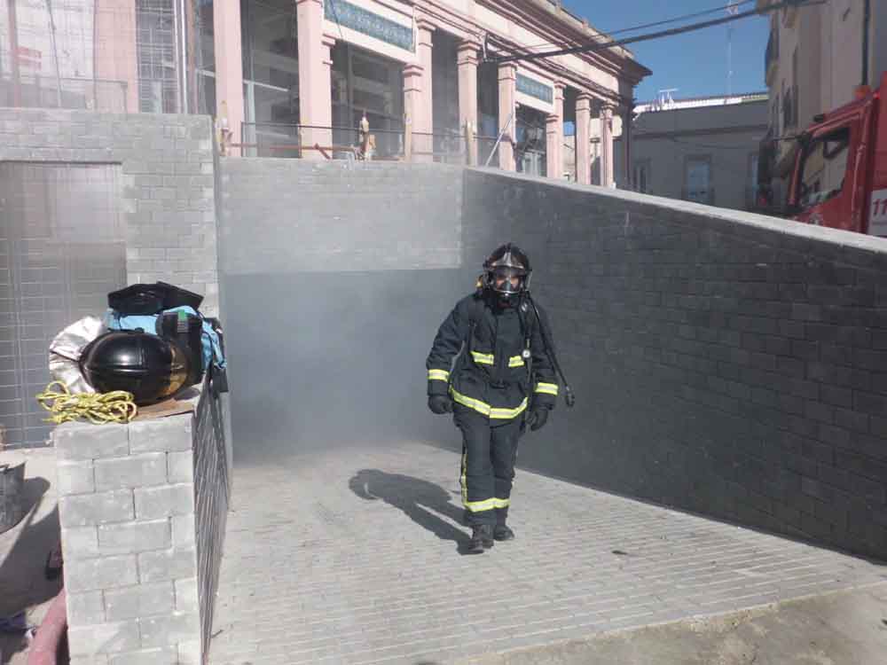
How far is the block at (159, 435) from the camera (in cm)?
206.9
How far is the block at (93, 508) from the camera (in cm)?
200.6
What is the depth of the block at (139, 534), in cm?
203.5
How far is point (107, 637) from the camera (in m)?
1.984
